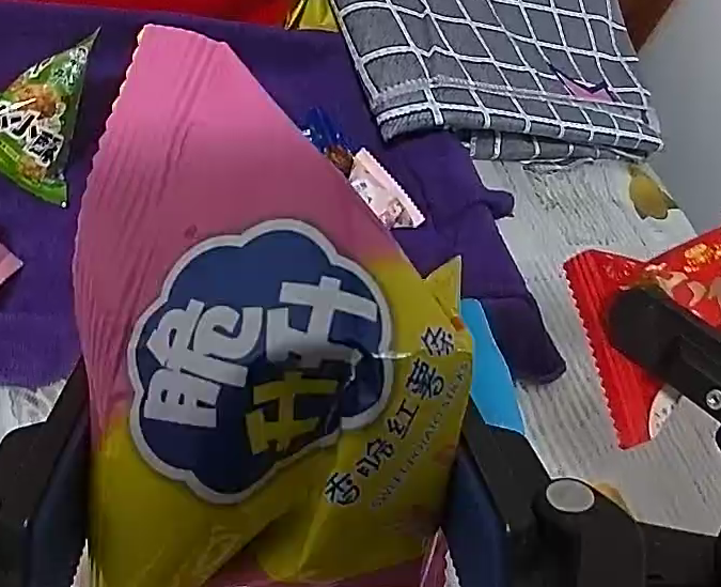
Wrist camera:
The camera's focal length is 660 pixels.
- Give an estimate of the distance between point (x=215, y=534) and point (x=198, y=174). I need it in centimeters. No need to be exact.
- about 5 cm
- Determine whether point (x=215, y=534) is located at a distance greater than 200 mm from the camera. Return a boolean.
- false
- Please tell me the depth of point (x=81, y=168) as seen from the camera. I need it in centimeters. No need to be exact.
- about 30 cm
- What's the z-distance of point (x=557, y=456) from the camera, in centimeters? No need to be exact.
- about 35 cm
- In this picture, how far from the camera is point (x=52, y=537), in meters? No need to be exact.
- about 0.07 m
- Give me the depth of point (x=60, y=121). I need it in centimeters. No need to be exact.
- about 27 cm
